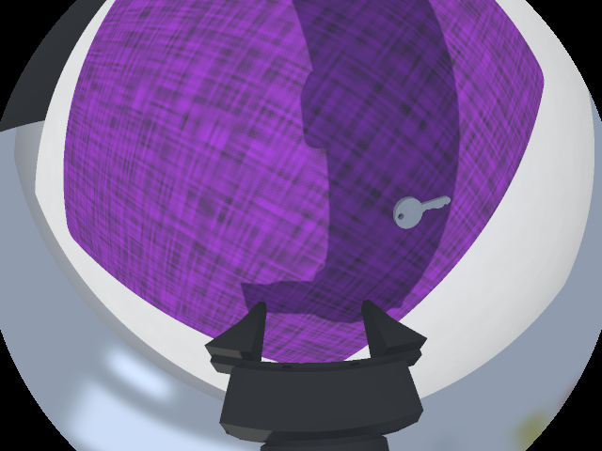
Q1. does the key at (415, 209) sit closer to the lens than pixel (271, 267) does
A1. Yes.

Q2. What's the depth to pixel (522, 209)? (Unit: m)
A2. Approx. 0.103 m.

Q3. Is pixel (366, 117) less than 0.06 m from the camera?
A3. No.

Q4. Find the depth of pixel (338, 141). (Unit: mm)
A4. Approx. 92 mm.

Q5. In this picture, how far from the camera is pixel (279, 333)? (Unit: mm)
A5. Approx. 158 mm.

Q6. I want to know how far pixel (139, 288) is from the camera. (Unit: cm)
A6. Approx. 14.5 cm.

